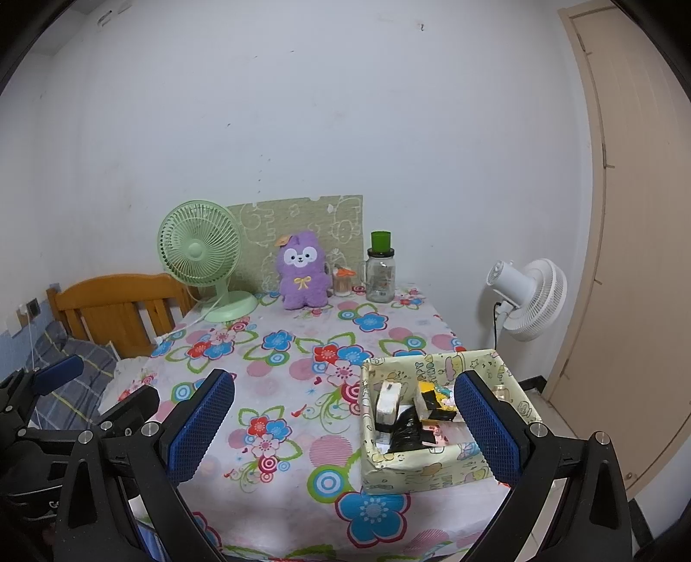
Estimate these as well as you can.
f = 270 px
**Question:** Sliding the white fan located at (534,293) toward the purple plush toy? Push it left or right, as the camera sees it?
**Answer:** Left

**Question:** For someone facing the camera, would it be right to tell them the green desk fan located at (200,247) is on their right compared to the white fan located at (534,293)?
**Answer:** Yes

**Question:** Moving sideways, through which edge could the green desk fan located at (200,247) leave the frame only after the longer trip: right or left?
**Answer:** Right

